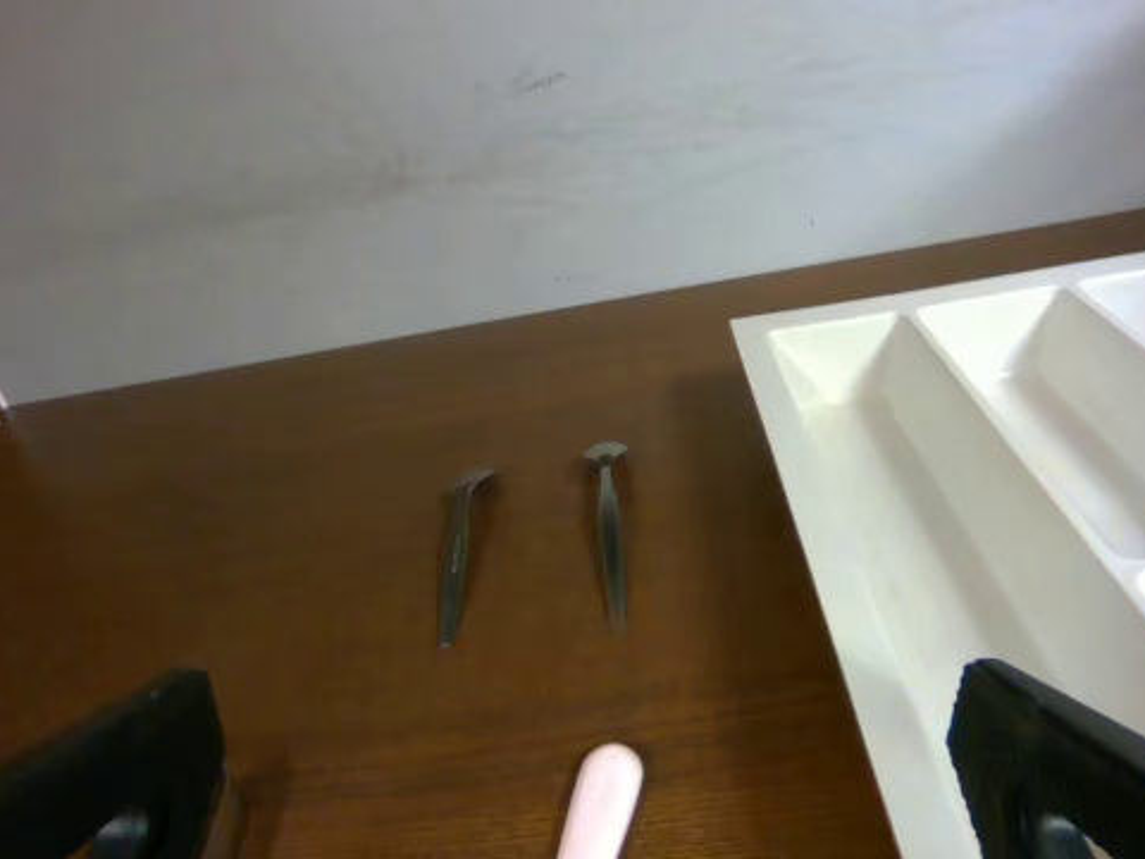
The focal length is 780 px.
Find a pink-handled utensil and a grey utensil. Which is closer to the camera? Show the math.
Pink-handled utensil: pixel (607, 786), depth ≈ 25.7 cm
Grey utensil: pixel (459, 526), depth ≈ 39.9 cm
Compare the depths: 25.7 < 39.9
Closer to the camera: pink-handled utensil
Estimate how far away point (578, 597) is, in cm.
34.4
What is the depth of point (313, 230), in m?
0.590
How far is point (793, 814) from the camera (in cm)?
24.4
